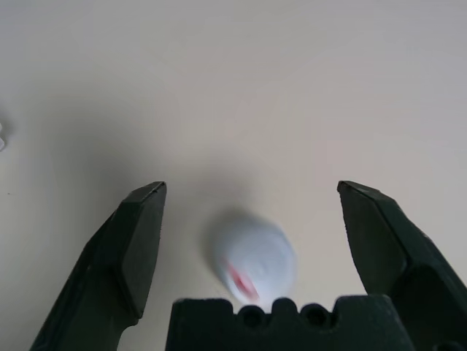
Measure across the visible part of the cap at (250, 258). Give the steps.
Real span ≈ 5.6 cm
Opposite edges: (220, 279), (285, 236)
Span in the image = √((285 - 220)² + (279 - 236)²) = 78 px
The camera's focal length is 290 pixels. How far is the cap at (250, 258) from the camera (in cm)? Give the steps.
Distance = focal length · real span / span in the image = 290 · 5.6 / 78 = 20.8 cm
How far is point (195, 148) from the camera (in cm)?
23.0
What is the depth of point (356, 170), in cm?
24.7
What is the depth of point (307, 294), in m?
0.195
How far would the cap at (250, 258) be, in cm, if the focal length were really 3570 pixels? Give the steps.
Distance = focal length · real span / span in the image = 3570 · 5.6 / 78 = 256.3 cm
